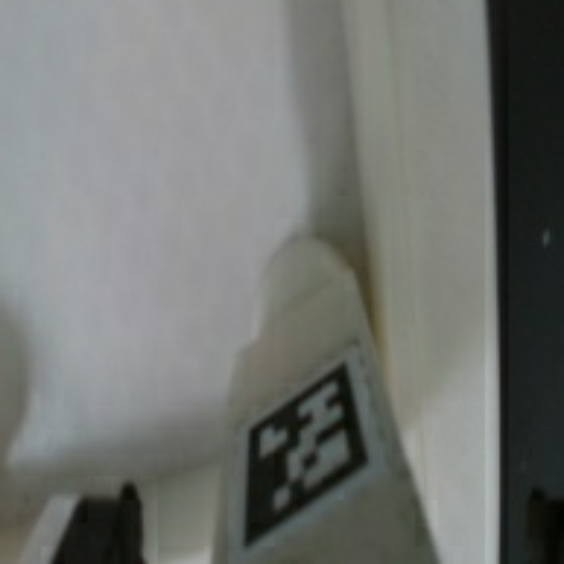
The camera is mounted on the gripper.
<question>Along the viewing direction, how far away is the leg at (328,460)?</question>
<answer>roughly 0.074 m</answer>
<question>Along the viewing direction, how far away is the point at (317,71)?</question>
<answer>roughly 0.127 m</answer>
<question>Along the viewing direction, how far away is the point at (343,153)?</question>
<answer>roughly 0.131 m</answer>
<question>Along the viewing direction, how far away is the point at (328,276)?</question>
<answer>roughly 0.125 m</answer>
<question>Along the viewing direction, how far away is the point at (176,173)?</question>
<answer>roughly 0.131 m</answer>
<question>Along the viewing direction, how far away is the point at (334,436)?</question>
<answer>roughly 0.077 m</answer>
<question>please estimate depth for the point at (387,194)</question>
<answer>roughly 0.106 m</answer>
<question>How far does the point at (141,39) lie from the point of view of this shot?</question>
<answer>roughly 0.124 m</answer>
